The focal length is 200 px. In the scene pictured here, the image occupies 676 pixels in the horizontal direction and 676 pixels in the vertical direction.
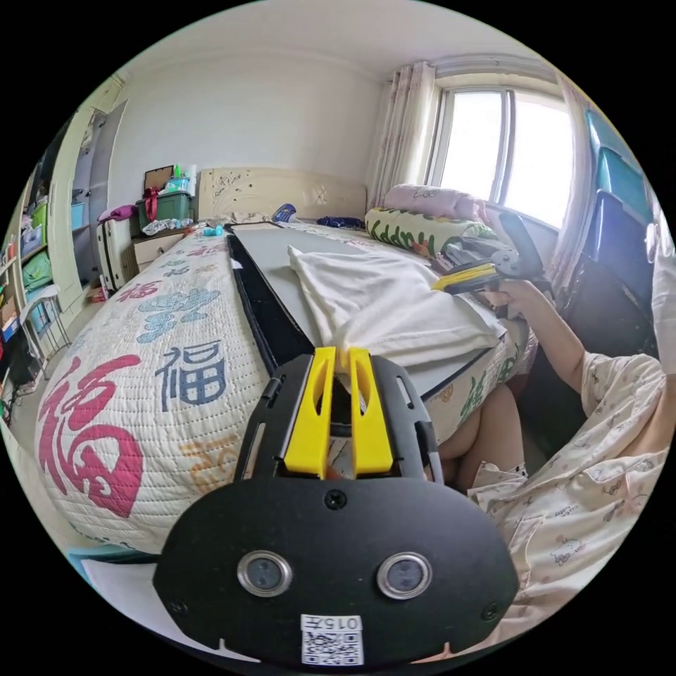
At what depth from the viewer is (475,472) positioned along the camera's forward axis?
565 mm

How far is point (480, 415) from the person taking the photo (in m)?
0.649

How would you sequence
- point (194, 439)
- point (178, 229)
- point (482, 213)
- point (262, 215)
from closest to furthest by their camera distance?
point (194, 439), point (482, 213), point (178, 229), point (262, 215)

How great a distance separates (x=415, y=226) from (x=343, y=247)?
94.1 cm

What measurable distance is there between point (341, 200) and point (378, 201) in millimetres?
673

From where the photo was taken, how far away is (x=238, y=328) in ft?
1.095

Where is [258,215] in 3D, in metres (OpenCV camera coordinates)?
(-1.107, -1.739, 2.179)

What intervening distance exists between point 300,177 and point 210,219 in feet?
5.114

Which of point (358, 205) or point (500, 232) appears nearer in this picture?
point (500, 232)

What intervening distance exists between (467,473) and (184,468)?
0.902m

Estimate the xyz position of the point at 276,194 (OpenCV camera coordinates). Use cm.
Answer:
(-97.3, -227.1, 238.8)

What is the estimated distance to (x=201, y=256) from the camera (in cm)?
73.5

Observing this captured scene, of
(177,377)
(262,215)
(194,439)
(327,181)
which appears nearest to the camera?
(194,439)

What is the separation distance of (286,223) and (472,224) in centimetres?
210.8

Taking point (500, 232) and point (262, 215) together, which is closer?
point (500, 232)

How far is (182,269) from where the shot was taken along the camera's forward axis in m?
0.585

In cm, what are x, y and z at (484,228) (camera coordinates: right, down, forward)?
(115.6, -94.0, 117.7)

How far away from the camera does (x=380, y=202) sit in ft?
8.679

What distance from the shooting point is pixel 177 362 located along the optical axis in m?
0.243

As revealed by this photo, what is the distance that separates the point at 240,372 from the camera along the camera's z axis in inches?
10.24

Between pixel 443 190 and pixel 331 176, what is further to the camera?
pixel 331 176

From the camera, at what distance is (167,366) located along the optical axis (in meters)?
0.232

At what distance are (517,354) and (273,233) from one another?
5.706 feet
